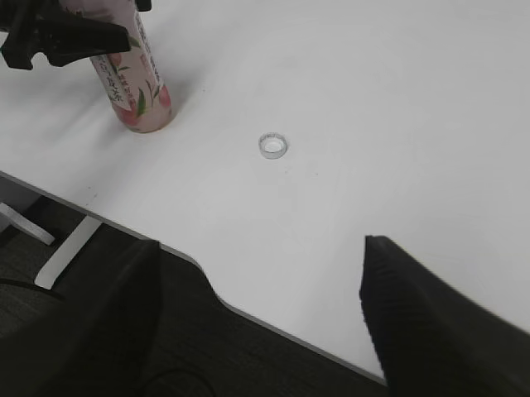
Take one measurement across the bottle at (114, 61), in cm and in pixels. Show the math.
Physical size ~ 5.8 cm
Edge pixels: (96, 71), (148, 45)
Size in the image = sqrt((148 - 96)**2 + (71 - 45)**2) = 58 px
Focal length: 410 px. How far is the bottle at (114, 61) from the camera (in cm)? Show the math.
Distance from the camera = focal length * physical size / size in the image = 410 * 5.8 / 58 = 41.0 cm
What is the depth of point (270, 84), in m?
0.502
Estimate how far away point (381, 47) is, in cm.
52.7
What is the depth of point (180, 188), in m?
0.420
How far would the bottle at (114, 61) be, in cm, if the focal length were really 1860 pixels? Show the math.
Distance from the camera = focal length * physical size / size in the image = 1860 * 5.8 / 58 = 186.0 cm
